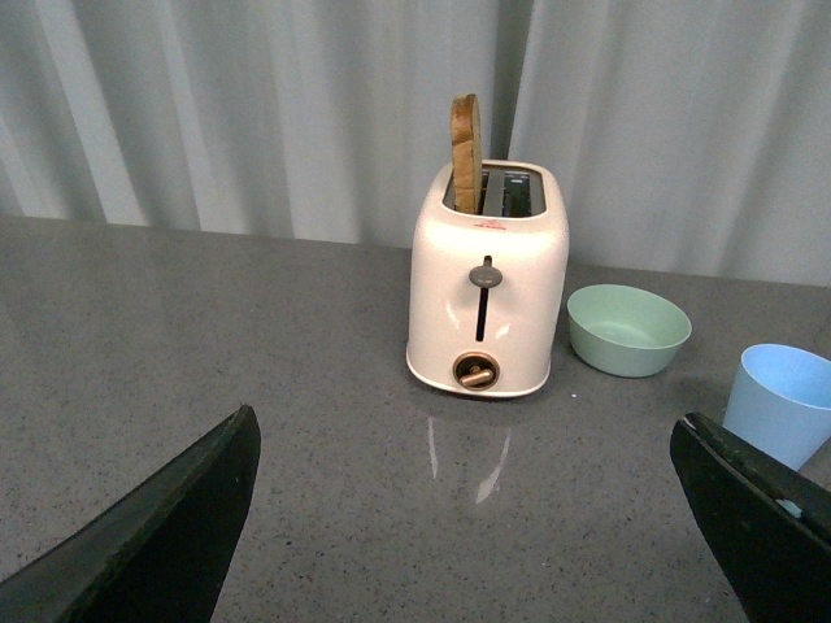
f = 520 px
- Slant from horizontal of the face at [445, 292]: 88 deg
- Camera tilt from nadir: 59 deg
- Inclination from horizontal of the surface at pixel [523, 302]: 86 deg
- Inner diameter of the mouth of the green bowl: 121 millimetres
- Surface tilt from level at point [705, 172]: 87 deg
